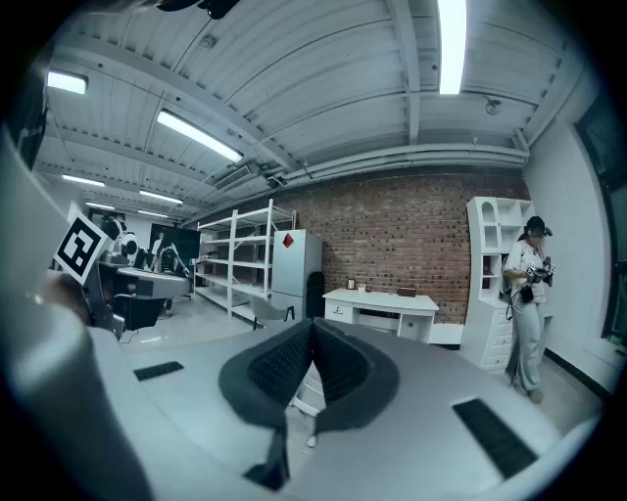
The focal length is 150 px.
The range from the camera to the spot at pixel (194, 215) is 4.660 metres.
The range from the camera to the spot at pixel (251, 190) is 2.871 metres.
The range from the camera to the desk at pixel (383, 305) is 1.321 metres.
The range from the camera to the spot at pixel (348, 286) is 2.038 metres.
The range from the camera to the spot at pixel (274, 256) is 1.948 metres.
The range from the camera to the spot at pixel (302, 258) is 1.773 metres.
